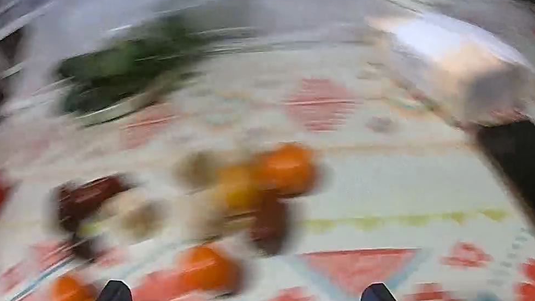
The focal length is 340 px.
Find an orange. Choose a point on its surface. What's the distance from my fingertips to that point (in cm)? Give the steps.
Where the fingertips would meet: at (247, 286), depth ≈ 12.9 cm
Orange: at (287, 168), depth ≈ 21.3 cm
Forward = object depth − fingertip depth = 21.3 − 12.9 = 8.4 cm
Right of the fingertips ≈ 2.7 cm
Down from the fingertips ≈ -5.3 cm
Distance = √(forward² + right² + down²) = √(8.4² + 2.7² + (-5.3)²) = 10.3 cm
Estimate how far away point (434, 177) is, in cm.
21.1
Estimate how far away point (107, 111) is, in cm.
36.2
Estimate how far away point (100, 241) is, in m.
0.25
